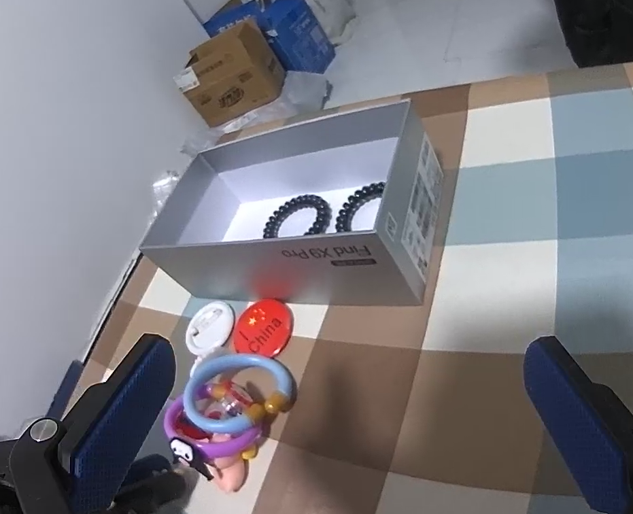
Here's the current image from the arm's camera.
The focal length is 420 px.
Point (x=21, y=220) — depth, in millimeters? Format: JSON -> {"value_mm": 856}
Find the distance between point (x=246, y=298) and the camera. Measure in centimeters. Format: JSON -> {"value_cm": 28.0}
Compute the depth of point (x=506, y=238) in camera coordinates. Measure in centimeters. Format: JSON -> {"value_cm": 20.8}
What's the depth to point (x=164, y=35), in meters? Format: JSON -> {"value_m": 1.154}
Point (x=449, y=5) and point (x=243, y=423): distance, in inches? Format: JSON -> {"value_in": 63.6}
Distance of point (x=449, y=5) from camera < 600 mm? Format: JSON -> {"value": false}
